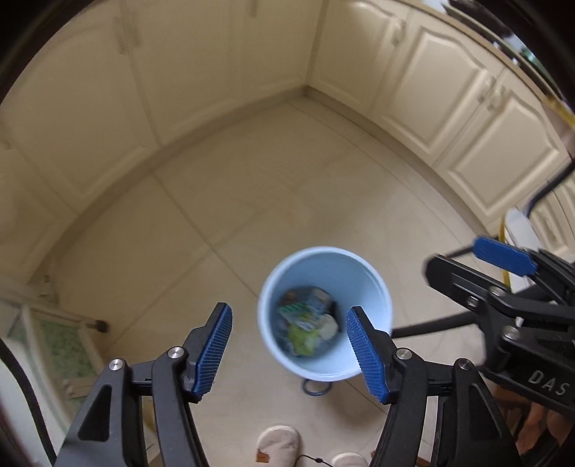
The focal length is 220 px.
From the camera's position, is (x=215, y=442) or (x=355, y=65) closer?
(x=215, y=442)

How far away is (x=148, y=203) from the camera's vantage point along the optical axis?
0.774 metres

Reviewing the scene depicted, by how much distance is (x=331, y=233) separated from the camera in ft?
2.690

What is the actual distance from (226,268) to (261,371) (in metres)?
0.340

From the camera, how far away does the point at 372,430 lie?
0.561 metres

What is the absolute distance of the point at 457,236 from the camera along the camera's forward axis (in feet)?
2.978

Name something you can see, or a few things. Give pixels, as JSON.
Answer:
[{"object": "light blue trash bin", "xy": [374, 287]}]

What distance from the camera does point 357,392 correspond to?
2.015 feet

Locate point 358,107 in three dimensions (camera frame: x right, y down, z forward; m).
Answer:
(0.378, -0.792, 1.042)

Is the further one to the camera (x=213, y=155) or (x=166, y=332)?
(x=213, y=155)

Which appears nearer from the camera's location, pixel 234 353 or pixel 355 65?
pixel 234 353

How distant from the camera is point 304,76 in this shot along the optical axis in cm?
99.4

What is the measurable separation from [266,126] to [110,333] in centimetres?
110.5

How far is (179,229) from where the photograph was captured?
2.476 ft

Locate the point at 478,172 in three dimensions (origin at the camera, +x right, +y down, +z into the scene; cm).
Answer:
(88.9, -37.4, 76.3)

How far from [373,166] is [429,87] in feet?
1.618

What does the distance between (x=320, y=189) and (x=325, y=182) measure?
4.5 cm

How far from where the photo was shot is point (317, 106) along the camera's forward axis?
1119 mm
